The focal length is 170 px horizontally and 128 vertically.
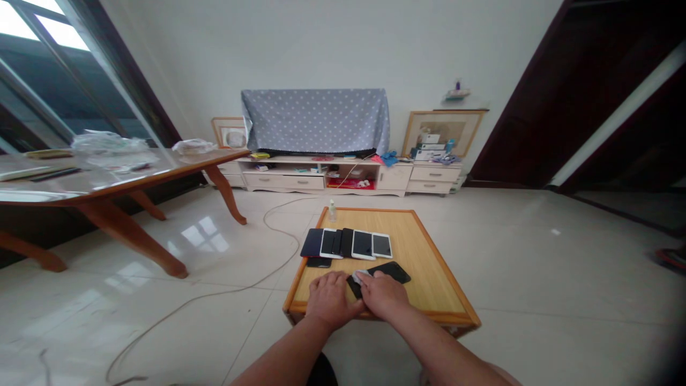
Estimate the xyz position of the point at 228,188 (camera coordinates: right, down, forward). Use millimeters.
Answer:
(-823, -88, 1211)

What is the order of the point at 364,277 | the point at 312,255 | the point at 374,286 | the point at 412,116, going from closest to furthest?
1. the point at 374,286
2. the point at 364,277
3. the point at 312,255
4. the point at 412,116

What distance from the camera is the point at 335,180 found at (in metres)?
2.14

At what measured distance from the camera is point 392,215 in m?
0.78

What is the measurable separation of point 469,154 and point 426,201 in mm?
837

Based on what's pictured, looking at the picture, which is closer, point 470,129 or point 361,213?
point 361,213

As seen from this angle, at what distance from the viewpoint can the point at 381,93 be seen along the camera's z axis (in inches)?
56.64

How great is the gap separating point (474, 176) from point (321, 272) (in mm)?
2342

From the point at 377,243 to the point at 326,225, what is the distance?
22.7 cm

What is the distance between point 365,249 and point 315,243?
0.17 meters

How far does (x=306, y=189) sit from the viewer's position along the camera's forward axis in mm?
1953

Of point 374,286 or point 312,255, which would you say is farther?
point 312,255

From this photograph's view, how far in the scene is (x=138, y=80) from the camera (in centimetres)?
161.3

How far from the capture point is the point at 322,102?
1.52m

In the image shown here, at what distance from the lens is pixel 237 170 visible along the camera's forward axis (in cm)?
197.3

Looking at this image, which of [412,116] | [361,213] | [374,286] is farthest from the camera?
[412,116]

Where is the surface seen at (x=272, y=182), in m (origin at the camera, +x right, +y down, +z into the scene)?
(-0.833, -0.238, 1.965)

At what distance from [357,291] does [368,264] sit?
0.10 meters

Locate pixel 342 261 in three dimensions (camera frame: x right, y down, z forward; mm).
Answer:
(-7, 259, 521)

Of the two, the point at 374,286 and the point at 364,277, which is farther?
the point at 364,277

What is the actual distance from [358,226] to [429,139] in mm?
1593

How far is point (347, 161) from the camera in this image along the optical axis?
177.5cm

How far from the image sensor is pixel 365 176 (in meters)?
2.03
